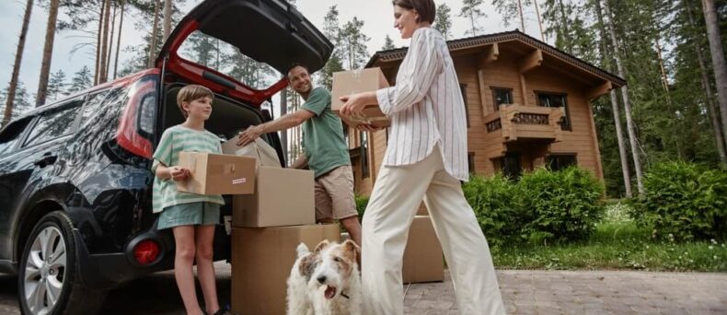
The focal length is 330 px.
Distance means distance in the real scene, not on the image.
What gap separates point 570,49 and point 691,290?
71.8 ft

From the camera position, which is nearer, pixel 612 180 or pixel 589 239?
pixel 589 239

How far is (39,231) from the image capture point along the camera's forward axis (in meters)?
2.25

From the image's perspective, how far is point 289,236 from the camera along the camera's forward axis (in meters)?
2.12

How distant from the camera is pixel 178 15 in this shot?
15.9m

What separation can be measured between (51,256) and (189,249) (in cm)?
102

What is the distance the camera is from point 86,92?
2734 mm

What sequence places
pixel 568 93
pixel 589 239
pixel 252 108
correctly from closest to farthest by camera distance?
pixel 252 108 → pixel 589 239 → pixel 568 93

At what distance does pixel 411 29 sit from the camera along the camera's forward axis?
1703 millimetres

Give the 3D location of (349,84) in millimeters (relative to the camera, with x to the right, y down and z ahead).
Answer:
(-82, -420, 1917)

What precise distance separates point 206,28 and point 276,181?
1243mm

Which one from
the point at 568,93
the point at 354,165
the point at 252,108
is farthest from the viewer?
the point at 354,165

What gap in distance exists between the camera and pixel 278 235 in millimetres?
2141

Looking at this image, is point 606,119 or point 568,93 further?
point 606,119

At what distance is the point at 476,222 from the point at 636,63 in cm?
2350

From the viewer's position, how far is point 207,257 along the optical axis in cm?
206

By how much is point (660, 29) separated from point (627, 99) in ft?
36.9

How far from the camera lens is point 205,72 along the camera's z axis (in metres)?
2.68

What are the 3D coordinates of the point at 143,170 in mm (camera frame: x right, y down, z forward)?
(-1366, 83, 2068)

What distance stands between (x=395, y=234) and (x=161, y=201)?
140cm

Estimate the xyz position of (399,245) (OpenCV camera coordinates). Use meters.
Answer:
(0.17, 0.41, 1.55)

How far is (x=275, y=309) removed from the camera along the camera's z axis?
2.15 meters

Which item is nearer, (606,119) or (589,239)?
(589,239)
